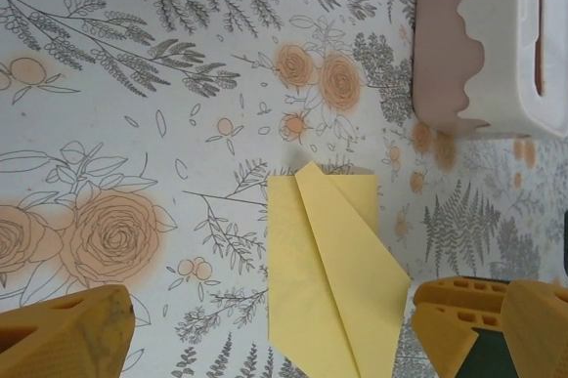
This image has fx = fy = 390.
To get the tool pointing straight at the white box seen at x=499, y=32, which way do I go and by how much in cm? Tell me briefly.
Approximately 13.1 cm right and 3.7 cm up.
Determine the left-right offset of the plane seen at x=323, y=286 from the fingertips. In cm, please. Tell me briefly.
0.6 cm right or so.
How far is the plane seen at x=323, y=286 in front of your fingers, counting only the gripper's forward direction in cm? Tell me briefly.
12.5 cm or so.
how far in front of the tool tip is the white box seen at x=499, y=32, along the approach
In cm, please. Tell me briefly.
21.5 cm in the pointing direction.
